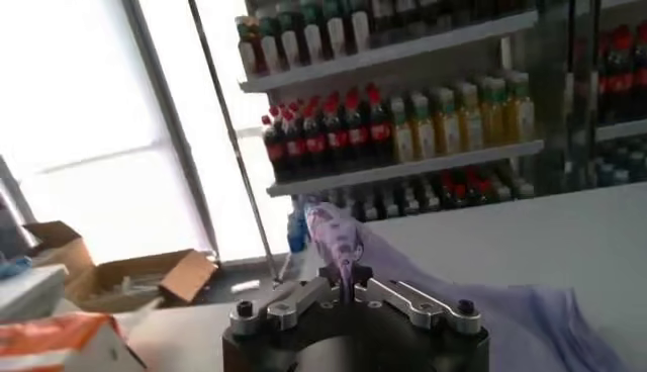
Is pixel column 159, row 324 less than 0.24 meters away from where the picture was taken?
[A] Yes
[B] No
B

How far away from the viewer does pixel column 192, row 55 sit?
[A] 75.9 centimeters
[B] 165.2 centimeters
B

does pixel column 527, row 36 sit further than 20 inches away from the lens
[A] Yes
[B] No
A

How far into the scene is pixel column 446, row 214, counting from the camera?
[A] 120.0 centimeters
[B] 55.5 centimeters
B

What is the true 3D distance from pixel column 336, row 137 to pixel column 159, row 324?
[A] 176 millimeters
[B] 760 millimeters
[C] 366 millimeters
B

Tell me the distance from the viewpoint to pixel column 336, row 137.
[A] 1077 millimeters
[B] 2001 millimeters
A

